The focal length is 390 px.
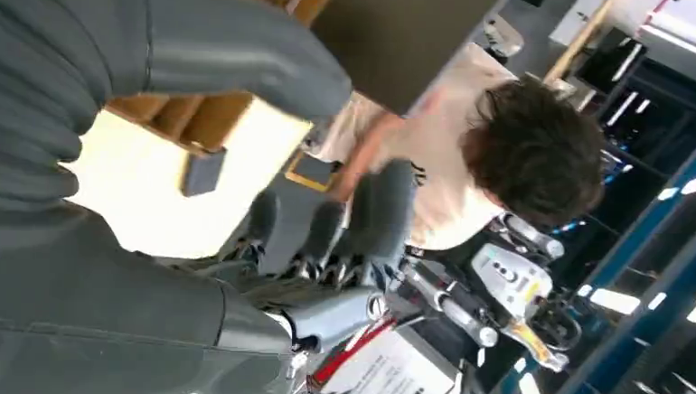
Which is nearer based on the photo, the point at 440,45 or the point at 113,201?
the point at 440,45

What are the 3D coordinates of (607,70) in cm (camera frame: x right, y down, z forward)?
(187.3, -91.0, 282.0)

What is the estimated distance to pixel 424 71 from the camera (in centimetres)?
28.6

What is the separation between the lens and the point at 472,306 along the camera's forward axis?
6.452ft

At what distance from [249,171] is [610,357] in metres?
3.856

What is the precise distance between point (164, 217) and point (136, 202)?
6.5 cm

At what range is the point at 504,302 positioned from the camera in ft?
6.140

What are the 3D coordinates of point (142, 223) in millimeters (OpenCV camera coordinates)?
(-267, 35, 503)

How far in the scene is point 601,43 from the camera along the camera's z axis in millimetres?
2818

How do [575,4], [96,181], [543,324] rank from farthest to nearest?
[575,4]
[543,324]
[96,181]

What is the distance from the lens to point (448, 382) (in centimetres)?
632.4

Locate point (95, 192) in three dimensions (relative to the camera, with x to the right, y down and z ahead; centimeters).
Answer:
(-27.1, -0.4, 41.6)

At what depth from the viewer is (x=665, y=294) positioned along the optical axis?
325.0 cm

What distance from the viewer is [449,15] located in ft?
0.959

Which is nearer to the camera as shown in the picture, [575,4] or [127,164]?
[127,164]

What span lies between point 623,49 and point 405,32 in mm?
3277

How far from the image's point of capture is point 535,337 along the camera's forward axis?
1.840 m

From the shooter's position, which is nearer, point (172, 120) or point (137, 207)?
point (172, 120)

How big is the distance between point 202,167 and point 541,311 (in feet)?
6.253

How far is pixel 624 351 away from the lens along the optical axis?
3308 mm

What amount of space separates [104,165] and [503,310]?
6.178 feet

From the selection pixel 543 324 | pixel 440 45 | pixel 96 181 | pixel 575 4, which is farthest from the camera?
pixel 575 4

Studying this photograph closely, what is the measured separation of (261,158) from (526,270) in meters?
1.664
